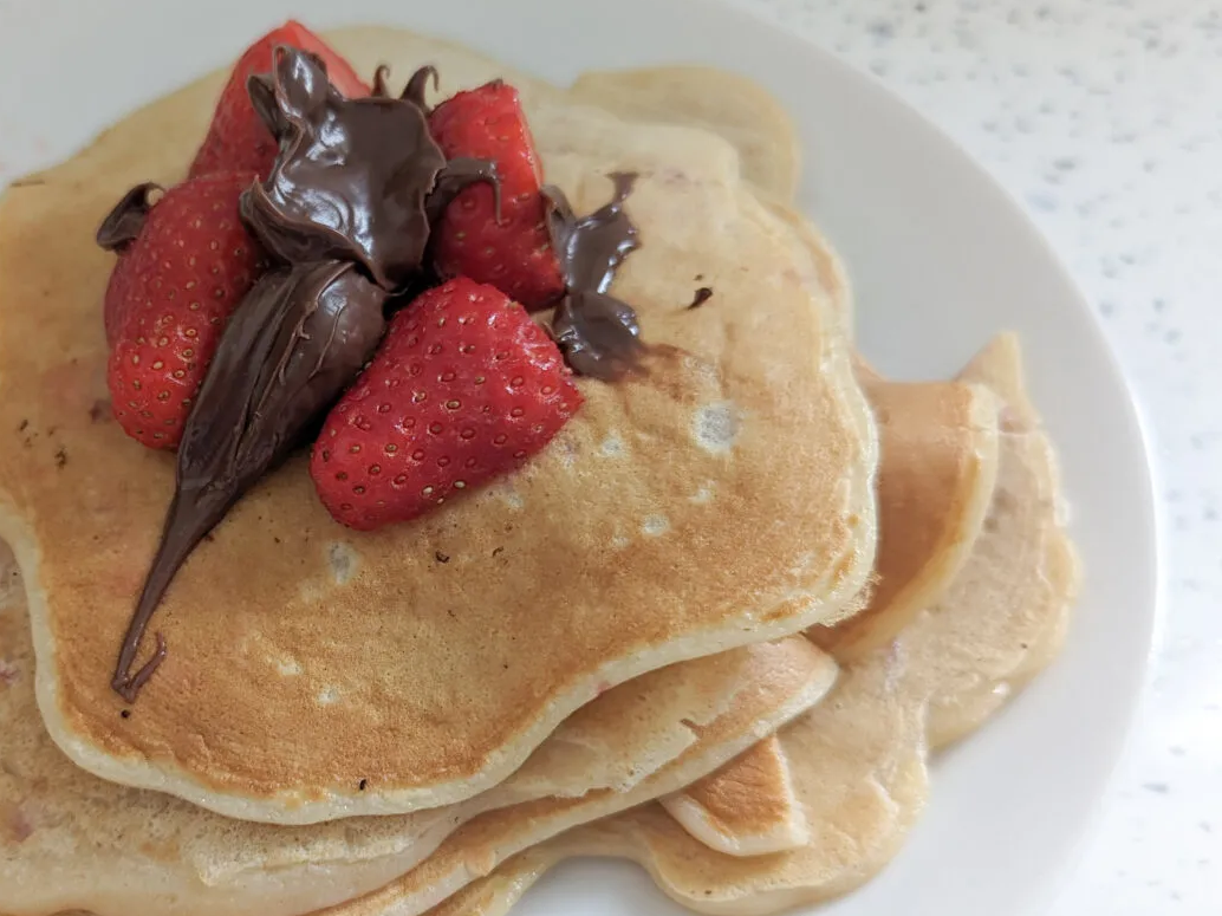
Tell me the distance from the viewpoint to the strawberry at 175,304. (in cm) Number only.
31.6
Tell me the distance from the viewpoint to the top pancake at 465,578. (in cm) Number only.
31.7
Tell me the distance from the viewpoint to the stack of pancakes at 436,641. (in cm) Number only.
31.6
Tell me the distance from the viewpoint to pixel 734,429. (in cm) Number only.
32.1
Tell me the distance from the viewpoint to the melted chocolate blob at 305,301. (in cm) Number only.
30.3
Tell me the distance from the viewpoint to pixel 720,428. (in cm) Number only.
32.2
